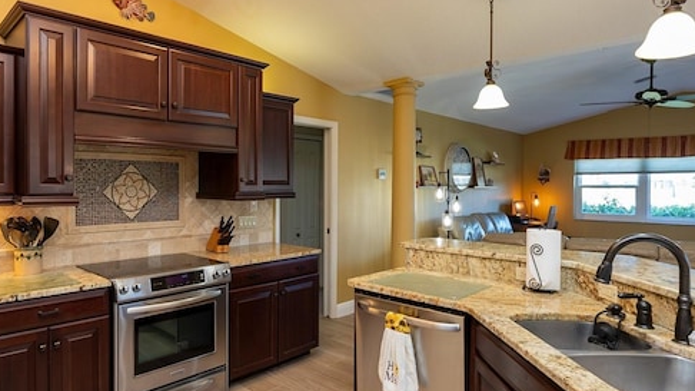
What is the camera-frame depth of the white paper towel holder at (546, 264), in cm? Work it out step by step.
Edges: (543, 227), (542, 291)
Real size parallel to the image plane ≈ 31.5 cm
Size in pixels = √((543 − 542)² + (291 − 227)²) = 64 px
Focal length ≈ 420 px
Depth = focal length × real size ÷ size in pixels = 420 × 31.5 ÷ 64 = 206.7 cm
